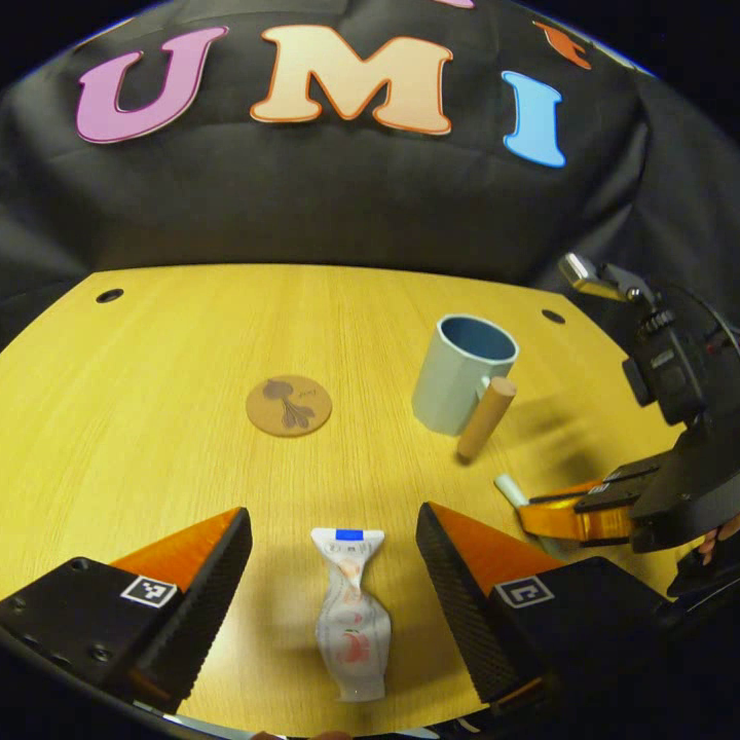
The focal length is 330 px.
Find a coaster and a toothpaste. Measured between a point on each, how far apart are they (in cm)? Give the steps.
Coaster: at (288, 405), depth ≈ 29.3 cm
Toothpaste: at (350, 618), depth ≈ 13.3 cm
Difference across the image ≈ 13.0 cm
Depth difference = 29.3 - 13.3 = 16.0 cm
Total distance = √(difference across the image² + depth difference²) = √(13.0² + 16.0²) = 20.6 cm
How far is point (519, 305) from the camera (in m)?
0.528
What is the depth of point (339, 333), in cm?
40.3
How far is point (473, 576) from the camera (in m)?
0.079
